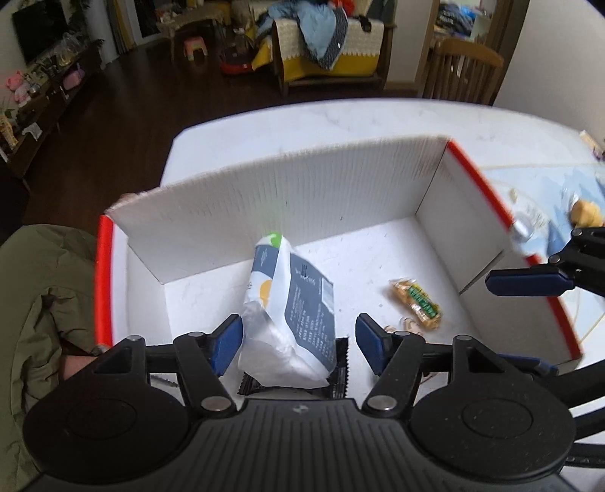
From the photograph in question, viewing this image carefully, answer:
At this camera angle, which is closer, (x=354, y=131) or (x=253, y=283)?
(x=253, y=283)

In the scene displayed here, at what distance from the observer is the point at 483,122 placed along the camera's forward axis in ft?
1.424

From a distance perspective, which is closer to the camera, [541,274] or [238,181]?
[541,274]

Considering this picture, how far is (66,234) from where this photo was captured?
1.217 ft

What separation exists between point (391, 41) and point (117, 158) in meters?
1.970

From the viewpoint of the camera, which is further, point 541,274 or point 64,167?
point 64,167

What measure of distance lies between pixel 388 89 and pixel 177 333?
217.0 cm

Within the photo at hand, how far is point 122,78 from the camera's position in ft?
7.252

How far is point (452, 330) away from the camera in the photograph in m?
0.232

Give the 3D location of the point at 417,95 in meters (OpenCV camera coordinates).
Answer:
(0.894, -1.197, 1.798)

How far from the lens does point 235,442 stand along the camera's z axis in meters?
0.045

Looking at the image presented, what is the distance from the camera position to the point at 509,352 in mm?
186

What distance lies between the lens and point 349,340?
23.0cm

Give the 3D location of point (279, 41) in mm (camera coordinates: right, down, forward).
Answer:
(-121, -1242, 1327)

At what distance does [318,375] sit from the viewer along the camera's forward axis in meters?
0.168

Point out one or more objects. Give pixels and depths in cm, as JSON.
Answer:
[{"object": "black sachet", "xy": [338, 382], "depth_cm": 19.0}, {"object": "white-and-navy snack pouch", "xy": [293, 302], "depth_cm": 17.9}, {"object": "white cardboard box", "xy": [287, 189], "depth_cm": 21.3}]

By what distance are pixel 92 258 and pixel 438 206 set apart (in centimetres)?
53.6

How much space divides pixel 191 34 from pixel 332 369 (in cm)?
344.6
